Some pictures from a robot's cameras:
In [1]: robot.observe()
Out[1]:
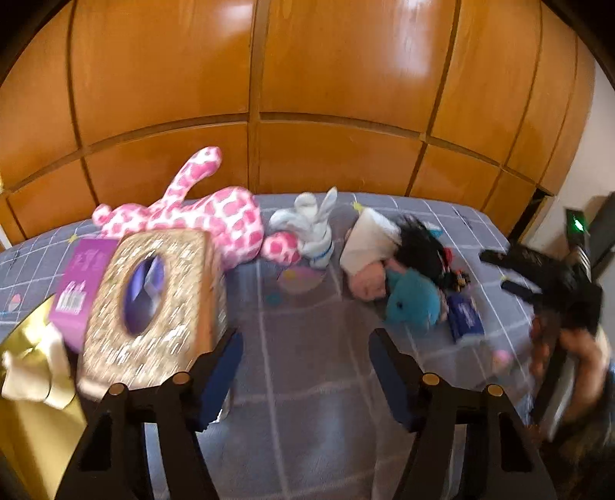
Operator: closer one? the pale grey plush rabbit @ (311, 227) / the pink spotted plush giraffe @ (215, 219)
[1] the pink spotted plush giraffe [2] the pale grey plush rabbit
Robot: 1
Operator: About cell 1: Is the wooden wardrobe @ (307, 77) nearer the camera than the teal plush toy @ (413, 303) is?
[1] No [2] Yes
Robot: 1
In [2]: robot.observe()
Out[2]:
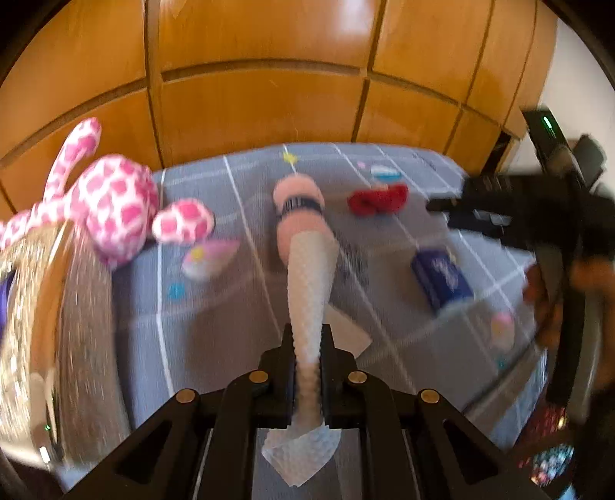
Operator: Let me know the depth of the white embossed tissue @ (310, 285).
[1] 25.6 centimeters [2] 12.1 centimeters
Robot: 2
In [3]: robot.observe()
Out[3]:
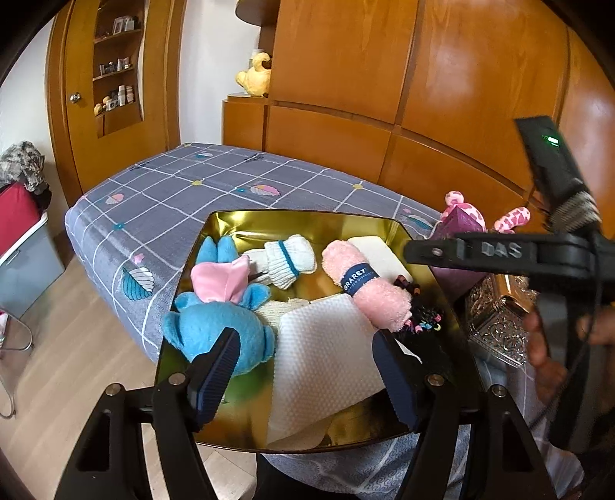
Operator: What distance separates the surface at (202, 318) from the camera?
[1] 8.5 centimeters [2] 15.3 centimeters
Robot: 2
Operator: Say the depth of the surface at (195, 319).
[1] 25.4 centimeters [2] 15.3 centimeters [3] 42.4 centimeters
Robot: 2
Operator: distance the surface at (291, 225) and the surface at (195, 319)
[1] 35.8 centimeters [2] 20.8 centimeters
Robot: 2
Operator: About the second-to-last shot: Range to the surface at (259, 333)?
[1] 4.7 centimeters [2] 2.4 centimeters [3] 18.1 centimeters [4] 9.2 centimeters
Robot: 3
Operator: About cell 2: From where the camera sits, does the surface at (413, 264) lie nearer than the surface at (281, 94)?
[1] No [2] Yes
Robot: 2
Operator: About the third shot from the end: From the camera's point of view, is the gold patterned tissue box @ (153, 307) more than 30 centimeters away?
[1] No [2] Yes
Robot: 1
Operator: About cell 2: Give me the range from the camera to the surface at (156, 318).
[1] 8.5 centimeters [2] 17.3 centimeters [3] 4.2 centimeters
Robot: 2
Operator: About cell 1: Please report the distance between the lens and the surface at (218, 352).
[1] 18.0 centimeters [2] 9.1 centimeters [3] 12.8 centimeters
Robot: 2
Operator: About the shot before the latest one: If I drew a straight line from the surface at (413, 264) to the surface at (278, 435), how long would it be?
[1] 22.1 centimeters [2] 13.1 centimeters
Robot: 1
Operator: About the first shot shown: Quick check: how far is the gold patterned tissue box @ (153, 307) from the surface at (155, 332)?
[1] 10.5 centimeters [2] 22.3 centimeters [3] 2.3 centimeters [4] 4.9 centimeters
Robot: 3
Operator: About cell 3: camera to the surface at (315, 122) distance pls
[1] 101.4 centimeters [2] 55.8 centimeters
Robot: 2
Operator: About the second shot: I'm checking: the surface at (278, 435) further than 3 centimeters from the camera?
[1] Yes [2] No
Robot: 1
